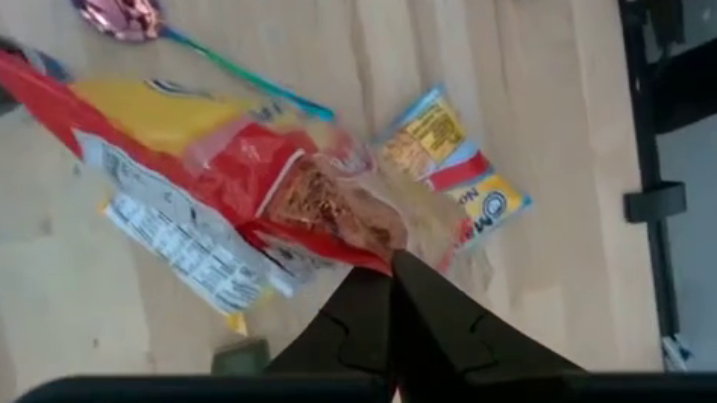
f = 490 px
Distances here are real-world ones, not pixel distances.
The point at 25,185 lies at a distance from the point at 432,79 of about 0.30 m.
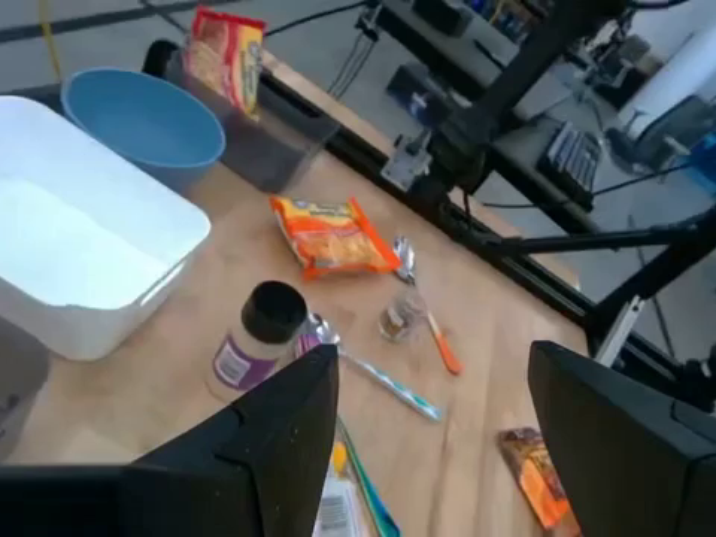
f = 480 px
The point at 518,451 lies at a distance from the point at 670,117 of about 4.54 m.
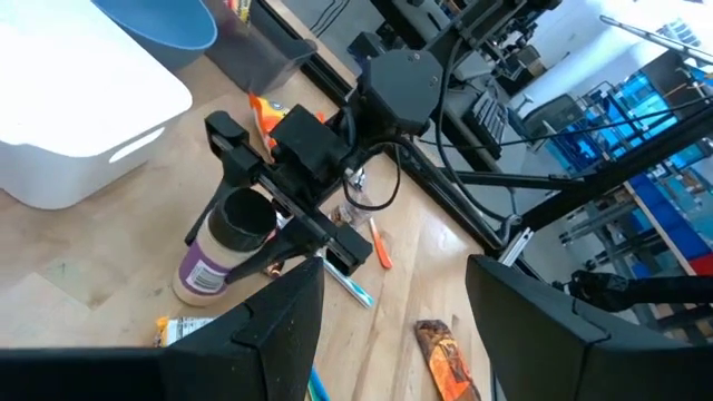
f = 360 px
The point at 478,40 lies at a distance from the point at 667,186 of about 4.72 m.
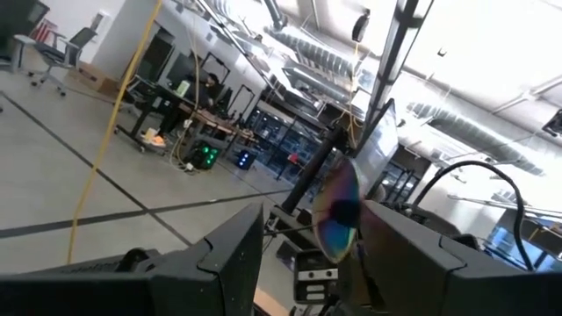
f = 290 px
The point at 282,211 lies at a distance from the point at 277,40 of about 3.94 m.
